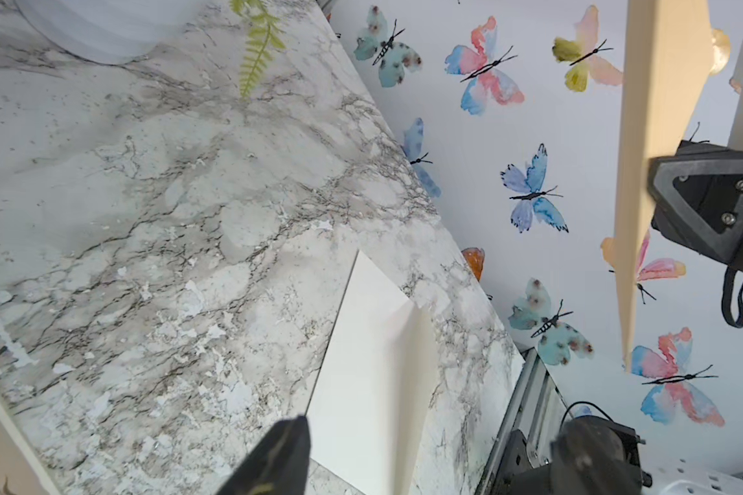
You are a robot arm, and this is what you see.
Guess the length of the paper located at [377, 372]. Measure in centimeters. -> 21.3 cm.
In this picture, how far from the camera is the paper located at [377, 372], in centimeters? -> 44.1 cm.
